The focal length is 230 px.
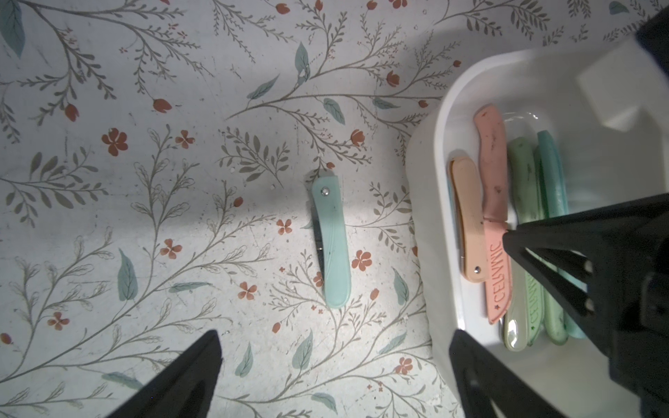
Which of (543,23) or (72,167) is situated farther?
(543,23)

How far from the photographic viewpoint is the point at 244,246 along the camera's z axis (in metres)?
0.179

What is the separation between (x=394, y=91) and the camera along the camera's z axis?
0.190 m

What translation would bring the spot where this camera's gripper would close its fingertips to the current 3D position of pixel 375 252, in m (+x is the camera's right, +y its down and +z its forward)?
(0.034, -0.017, 0.098)

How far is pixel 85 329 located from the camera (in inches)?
6.56

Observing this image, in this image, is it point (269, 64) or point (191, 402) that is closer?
point (191, 402)

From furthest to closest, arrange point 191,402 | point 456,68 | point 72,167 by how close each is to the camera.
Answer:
point 456,68 → point 72,167 → point 191,402

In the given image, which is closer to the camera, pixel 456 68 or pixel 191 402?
pixel 191 402

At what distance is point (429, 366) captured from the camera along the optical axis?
206 mm

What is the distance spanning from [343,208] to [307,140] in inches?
2.25

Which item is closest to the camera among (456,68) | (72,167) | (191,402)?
(191,402)

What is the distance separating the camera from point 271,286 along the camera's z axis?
0.599 feet

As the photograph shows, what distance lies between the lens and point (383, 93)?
189 mm

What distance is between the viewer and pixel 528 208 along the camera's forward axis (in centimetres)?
20.2

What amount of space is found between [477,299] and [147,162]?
0.931 ft

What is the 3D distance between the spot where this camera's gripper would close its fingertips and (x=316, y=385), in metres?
0.130

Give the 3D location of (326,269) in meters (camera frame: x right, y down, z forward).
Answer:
(-0.006, 0.043, 0.179)

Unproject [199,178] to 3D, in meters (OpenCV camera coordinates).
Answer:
(-0.099, -0.021, 0.173)

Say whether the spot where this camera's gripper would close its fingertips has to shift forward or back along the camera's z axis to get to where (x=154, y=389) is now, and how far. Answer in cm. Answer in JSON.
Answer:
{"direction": "back", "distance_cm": 3.0}

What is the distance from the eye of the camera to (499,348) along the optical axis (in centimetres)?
21.2

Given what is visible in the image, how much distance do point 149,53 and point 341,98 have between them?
139 mm

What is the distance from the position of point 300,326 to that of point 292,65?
0.191m

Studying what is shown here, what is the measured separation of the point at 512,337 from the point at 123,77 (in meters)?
0.364

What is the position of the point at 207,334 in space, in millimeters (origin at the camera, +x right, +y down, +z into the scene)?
(-49, 45, 90)

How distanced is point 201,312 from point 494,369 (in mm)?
185

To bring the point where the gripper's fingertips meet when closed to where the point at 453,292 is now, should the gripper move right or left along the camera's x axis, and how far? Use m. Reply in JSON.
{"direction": "right", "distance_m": 0.068}

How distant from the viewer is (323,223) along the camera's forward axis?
0.177m
